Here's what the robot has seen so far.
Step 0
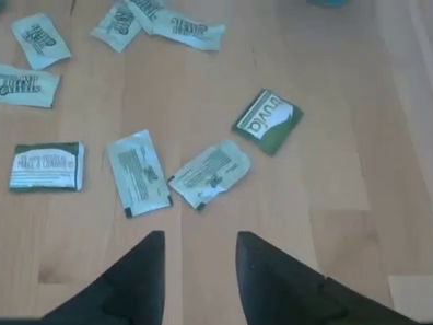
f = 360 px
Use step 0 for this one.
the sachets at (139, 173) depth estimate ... 26 centimetres.
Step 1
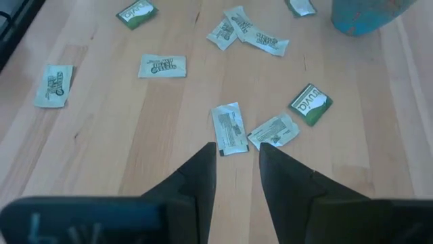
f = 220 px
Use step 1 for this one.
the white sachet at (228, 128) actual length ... 6 centimetres.
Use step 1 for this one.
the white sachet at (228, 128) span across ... 4 centimetres.
